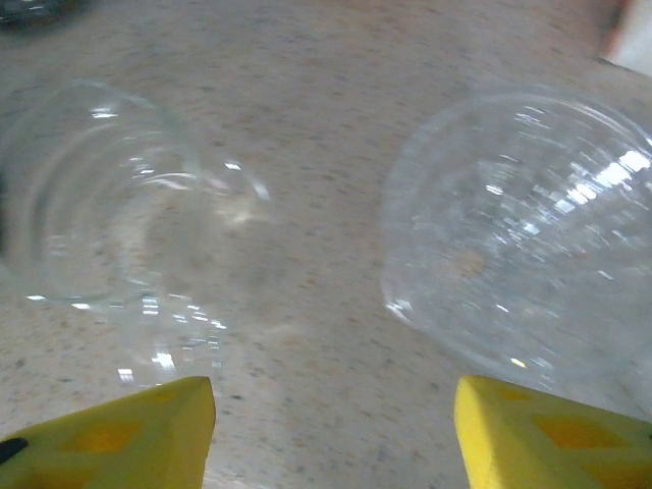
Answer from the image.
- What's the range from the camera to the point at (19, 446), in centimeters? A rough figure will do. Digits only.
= 6
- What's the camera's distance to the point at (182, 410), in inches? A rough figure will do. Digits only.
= 3
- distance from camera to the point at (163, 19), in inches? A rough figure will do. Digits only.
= 10
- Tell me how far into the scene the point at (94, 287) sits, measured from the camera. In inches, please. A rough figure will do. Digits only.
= 9
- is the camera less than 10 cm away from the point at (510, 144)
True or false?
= False
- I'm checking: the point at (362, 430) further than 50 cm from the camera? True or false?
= False
